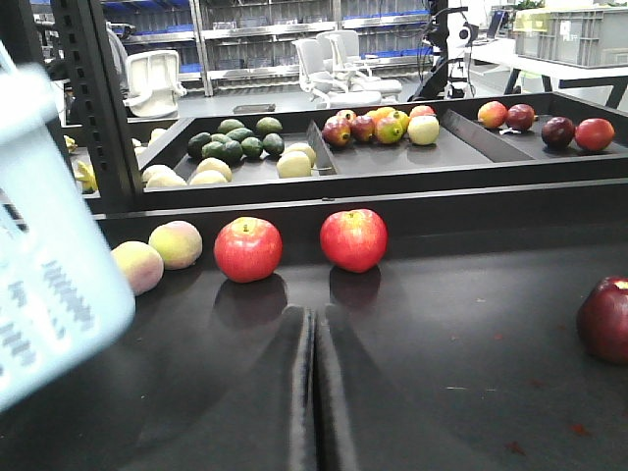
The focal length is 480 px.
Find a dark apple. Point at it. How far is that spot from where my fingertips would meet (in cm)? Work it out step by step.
Where the fingertips would meet: at (312, 342), depth ~ 12.0 cm
Dark apple: at (559, 130), depth ~ 115.5 cm
Ahead = object depth - fingertip depth = 115.5 - 12.0 = 103.5 cm
Right of the fingertips ~ 58.6 cm
Down from the fingertips ~ -24.8 cm
Distance = sqrt(ahead**2 + right**2 + down**2) = sqrt(103.5**2 + 58.6**2 + (-24.8)**2) = 121.5 cm
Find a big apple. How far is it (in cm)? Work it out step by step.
Pixel: (247, 245)
Opposite edges: (214, 249), (282, 249)
Span in the image = 282 - 214 = 68 px
Physical span ~ 9.6 cm
Distance from the camera = focal length * physical span / span in the image = 480 * 9.6 / 68 = 67.8 cm
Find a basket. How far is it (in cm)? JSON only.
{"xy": [66, 296], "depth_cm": 32.2}
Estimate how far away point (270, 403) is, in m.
0.074
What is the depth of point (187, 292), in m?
0.697
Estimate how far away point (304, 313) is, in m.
0.110
